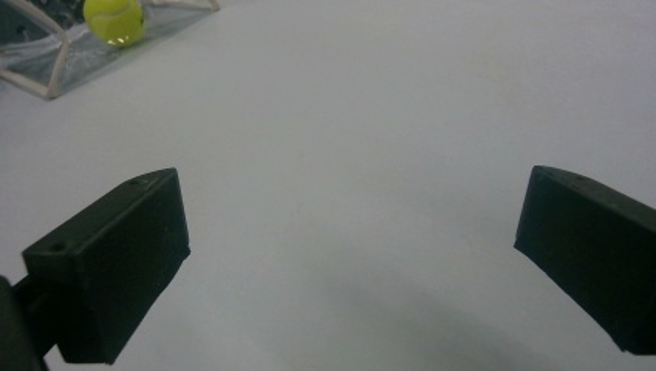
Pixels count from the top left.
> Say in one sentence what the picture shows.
Two dark gripper fingers are open over a mostly empty pale surface, with a yellow-green tennis ball by a light-edged, see-through object at the top left.
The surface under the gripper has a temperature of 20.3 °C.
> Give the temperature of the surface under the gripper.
20.3 °C
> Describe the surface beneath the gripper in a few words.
A plain, smooth, whitish-grey surface.
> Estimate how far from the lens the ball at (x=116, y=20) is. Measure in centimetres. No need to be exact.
40 centimeters.
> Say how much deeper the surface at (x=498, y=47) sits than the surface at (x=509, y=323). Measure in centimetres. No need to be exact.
14 centimeters.
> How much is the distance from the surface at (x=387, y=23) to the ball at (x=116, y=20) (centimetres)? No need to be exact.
33 centimeters.
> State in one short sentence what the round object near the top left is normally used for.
It is normally hit back and forth with rackets in a game of tennis.
